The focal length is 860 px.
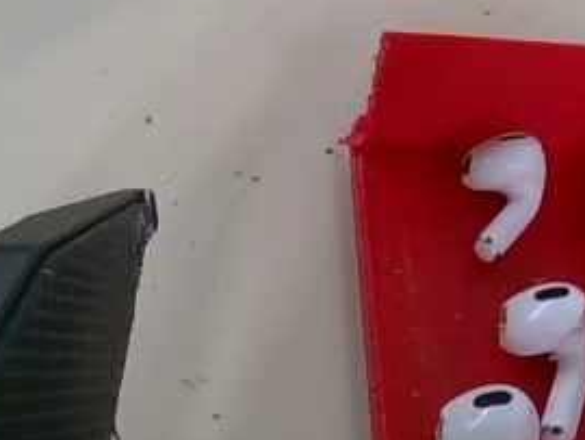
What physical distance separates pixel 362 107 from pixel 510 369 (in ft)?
0.269

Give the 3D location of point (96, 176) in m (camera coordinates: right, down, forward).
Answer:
(-0.043, -0.010, 0.198)

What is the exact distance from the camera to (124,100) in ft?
0.704

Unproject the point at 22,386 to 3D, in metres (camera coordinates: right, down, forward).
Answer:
(-0.021, 0.013, 0.072)

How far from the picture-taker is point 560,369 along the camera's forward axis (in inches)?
6.23

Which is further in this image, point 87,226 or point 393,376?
point 393,376

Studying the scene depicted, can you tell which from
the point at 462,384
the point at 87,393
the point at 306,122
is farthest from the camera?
the point at 306,122

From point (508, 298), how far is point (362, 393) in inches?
1.50

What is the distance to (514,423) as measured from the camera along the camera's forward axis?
0.144 m

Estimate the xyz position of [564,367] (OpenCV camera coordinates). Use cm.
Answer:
(5.1, 2.8, 15.7)

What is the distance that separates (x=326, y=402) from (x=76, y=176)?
7.8 cm

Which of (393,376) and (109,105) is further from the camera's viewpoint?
(109,105)

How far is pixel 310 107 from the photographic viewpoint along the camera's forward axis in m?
0.216

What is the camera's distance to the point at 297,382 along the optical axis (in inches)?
6.54

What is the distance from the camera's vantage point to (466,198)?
0.637ft

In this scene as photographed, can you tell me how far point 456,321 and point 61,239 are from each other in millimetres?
107

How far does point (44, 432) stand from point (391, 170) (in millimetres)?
134

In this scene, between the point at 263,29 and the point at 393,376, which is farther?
the point at 263,29

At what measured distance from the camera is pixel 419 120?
0.196m

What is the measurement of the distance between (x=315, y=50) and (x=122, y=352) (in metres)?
0.150

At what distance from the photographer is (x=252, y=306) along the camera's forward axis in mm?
177

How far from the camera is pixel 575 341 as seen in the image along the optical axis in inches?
6.25

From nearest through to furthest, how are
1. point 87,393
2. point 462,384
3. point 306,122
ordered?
1. point 87,393
2. point 462,384
3. point 306,122
